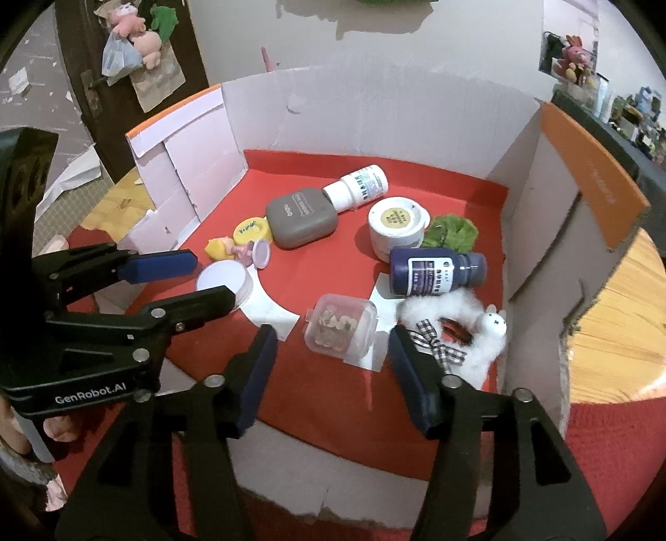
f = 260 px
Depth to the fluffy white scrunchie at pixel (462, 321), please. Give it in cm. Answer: Roughly 12.1 centimeters
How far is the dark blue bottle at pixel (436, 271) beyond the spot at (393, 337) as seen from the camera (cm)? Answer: Roughly 2.3 centimeters
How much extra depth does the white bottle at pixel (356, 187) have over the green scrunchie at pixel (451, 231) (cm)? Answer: Roughly 4.3 centimeters
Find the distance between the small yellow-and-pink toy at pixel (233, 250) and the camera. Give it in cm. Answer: Roughly 17.1 centimeters
